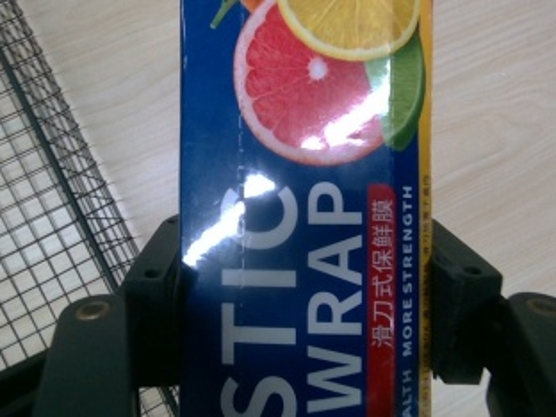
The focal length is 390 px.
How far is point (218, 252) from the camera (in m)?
0.076
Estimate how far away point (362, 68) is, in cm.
7.4
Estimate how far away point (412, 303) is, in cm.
7.5
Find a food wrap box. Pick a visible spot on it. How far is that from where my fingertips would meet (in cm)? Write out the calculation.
Where the fingertips would meet: pixel (291, 239), depth ≈ 11.4 cm
Food wrap box: pixel (307, 216), depth ≈ 7.5 cm
Forward = object depth - fingertip depth = 7.5 - 11.4 = -3.9 cm
Right of the fingertips ≈ 0.0 cm
Down from the fingertips ≈ -0.7 cm
Distance = √(forward² + right² + down²) = √((-3.9)² + 0.0² + (-0.7)²) = 4.0 cm
